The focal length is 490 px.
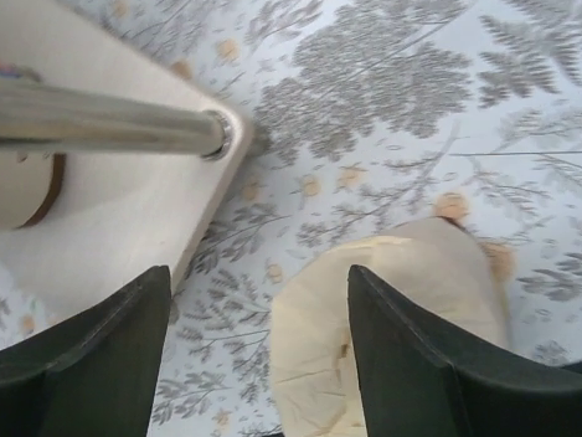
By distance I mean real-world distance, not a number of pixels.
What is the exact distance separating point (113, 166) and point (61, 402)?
0.27 meters

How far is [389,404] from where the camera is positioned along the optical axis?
0.10 m

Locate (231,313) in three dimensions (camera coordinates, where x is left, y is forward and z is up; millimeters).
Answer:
(46, 373, -73)

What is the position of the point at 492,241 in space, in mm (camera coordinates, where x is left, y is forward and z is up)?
(-121, 302, -14)

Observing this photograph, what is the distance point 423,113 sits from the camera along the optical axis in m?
0.31

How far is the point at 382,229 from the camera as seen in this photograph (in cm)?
32.5

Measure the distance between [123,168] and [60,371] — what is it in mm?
264

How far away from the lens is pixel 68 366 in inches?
2.88

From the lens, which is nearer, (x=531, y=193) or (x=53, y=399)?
(x=53, y=399)

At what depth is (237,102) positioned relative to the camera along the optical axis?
1.159 ft

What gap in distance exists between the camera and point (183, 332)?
15.41 inches

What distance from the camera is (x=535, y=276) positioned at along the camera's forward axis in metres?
0.30

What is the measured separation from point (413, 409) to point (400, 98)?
254mm

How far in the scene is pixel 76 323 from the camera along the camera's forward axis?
9.6cm

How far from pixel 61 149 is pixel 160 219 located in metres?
0.13

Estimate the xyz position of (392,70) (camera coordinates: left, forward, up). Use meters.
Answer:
(-0.064, 0.312, 0.094)

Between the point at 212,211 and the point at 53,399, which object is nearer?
the point at 53,399

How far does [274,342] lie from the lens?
9.04 inches

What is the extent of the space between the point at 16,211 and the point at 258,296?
0.583ft

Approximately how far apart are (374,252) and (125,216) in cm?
18.2

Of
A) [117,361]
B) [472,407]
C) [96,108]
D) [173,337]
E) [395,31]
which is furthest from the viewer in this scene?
[173,337]

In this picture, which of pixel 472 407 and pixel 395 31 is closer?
pixel 472 407

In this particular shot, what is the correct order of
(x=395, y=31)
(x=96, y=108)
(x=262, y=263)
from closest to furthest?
(x=96, y=108) < (x=395, y=31) < (x=262, y=263)
